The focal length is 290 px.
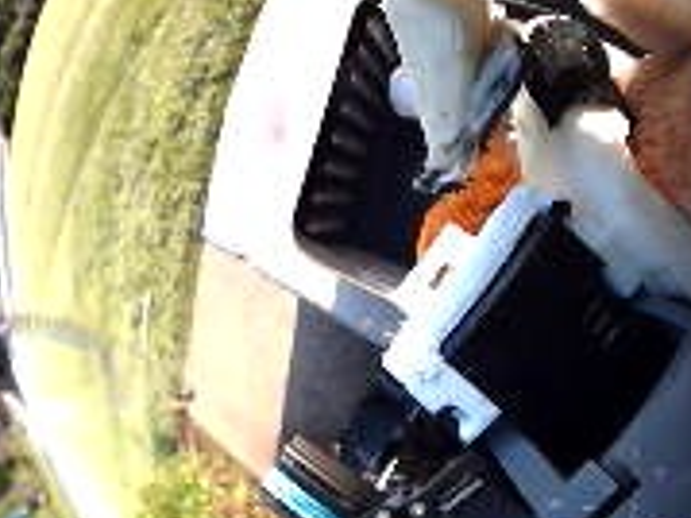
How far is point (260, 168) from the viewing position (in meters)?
0.547

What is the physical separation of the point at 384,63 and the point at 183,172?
136.0cm

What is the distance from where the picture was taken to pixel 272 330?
1.282m

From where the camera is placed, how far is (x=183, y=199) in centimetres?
141.4

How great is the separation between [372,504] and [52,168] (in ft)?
15.535

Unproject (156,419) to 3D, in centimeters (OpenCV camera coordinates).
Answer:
(-164.4, 140.3, 200.0)

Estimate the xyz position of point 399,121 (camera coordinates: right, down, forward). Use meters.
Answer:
(0.085, -0.208, 0.428)

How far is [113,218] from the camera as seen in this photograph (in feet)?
6.067

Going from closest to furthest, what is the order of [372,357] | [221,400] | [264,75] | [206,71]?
1. [264,75]
2. [372,357]
3. [206,71]
4. [221,400]

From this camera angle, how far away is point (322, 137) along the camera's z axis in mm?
345

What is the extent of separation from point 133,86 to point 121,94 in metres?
0.211

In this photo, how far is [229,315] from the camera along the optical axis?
54.97 inches

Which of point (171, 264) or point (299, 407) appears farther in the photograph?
point (171, 264)

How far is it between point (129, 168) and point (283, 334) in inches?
63.59

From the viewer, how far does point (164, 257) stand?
1555 millimetres

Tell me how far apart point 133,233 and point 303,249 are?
6.414 ft

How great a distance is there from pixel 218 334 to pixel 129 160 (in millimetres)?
1386

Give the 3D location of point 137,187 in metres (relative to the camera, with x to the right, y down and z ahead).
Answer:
(-1.358, -0.512, 1.629)

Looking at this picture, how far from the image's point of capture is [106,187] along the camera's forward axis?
73.42 inches

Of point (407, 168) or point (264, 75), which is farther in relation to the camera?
point (264, 75)

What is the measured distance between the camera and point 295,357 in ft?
4.074

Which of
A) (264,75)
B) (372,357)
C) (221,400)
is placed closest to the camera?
(264,75)

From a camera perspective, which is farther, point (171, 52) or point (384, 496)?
point (171, 52)
